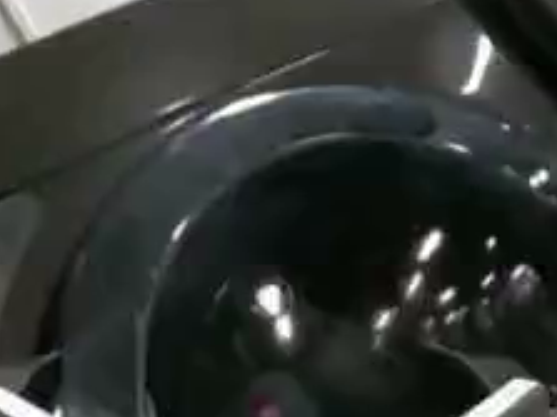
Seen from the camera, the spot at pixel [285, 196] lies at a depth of 70.2 cm.
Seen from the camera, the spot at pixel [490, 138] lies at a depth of 73.5 cm.
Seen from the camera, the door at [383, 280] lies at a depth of 72.5 cm.
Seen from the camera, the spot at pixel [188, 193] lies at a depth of 66.0 cm.
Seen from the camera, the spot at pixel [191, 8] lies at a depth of 78.8 cm.
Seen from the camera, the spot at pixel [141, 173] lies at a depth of 66.5 cm.
